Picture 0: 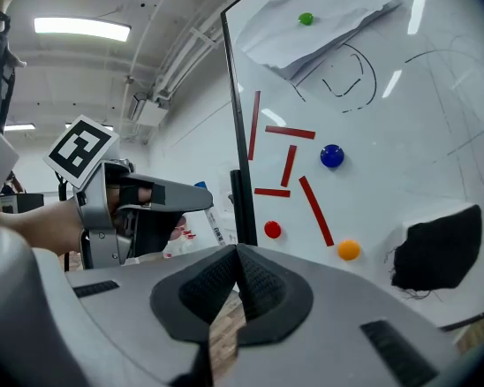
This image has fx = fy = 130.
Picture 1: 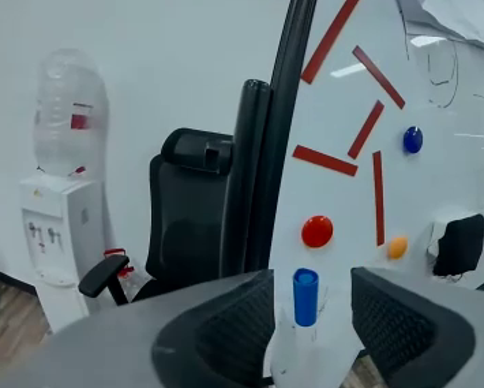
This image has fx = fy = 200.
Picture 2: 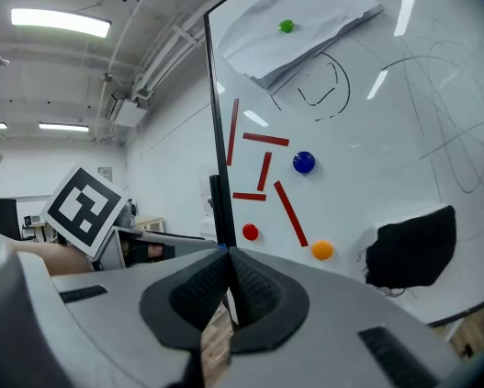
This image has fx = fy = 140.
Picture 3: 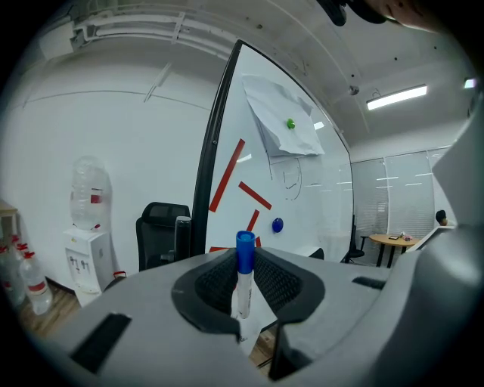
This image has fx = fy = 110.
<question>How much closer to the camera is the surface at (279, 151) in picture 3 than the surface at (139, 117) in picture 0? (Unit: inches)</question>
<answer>76.8in.</answer>
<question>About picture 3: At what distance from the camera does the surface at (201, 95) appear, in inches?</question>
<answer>About 41.0in.</answer>
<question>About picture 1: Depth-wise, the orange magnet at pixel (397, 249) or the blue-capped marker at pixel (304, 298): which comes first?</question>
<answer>The blue-capped marker.</answer>
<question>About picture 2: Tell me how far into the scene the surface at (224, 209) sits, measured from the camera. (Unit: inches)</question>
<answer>About 10.4in.</answer>
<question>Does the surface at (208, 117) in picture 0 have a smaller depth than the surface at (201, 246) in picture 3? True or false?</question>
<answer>False.</answer>
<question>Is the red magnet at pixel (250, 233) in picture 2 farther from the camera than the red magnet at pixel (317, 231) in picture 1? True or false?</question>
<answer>True.</answer>
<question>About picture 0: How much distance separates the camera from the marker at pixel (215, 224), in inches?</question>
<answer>About 6.8in.</answer>
